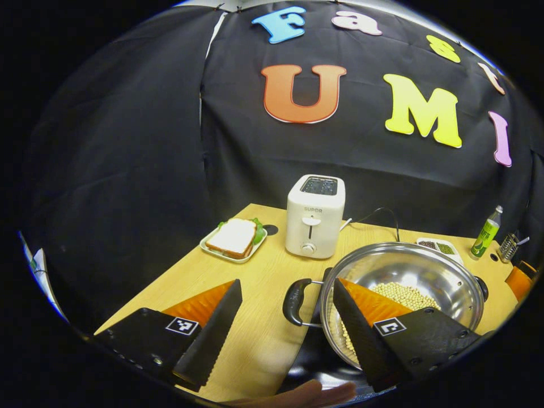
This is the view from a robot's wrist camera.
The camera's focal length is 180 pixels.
(1) How far is the white toaster near (314, 217) from me, looking through this camera, in m?
Solution: Depth: 0.340 meters.
(2) How far is the divided dish near (437, 246) from me, looking through this camera, in m?
Solution: Depth: 0.342 meters.
(3) How far is the pot near (413, 266) from me, looking through this camera, in m?
Solution: Depth: 0.255 meters.
(4) How far is the table near (266, 334) from me, looking through this camera, in m?
Solution: Depth: 0.217 meters.
(5) How far is point (344, 199) from me, looking through this camera, in m?
Solution: Depth: 0.355 meters.
